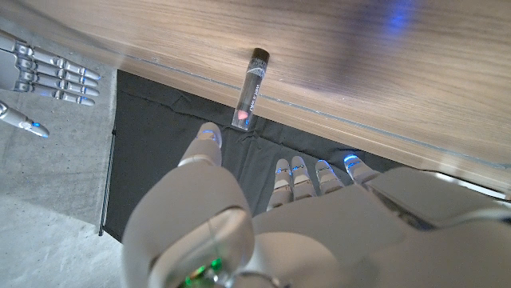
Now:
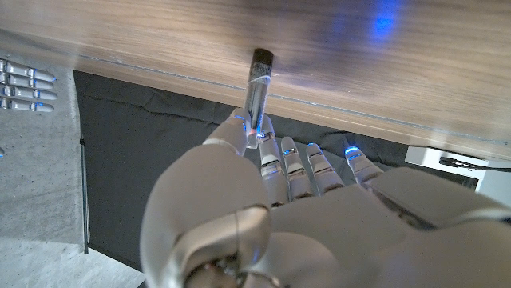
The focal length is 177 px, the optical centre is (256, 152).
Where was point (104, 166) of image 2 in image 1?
[129, 155]
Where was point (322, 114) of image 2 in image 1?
[328, 125]
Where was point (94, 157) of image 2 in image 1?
[122, 146]
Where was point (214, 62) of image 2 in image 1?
[232, 65]
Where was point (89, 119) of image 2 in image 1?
[122, 113]
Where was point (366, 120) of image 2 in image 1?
[368, 133]
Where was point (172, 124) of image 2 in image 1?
[193, 124]
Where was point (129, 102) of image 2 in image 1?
[159, 101]
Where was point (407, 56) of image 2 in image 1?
[376, 64]
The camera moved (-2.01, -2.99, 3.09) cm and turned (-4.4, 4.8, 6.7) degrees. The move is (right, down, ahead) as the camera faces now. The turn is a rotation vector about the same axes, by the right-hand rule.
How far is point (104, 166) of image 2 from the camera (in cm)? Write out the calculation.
Match in image 1: (129, 155)
Lens distortion: small
Without the rotation = (129, 155) rotated by (4.4, -4.8, -6.7) degrees = (106, 158)
Disparity in y = 158 - 166 = -8 px, too small to triangulate
Estimated depth ≈ 83.7 cm
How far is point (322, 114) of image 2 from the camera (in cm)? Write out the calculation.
Match in image 1: (328, 125)
Lens distortion: small
Without the rotation = (328, 125) rotated by (4.4, -4.8, -6.7) degrees = (308, 105)
Disparity in x = 308 - 322 = -14 px
Pixels from centre = 308 - 256 = 52 px
Depth = (focal length × move right - pixels from centre × move ahead) / disparity = (177 × (-2.01) - 52 × 3.09) / (-14) = (-355.77 - 160.68) / (-14) = -516.45 / (-14) = 36.9 cm
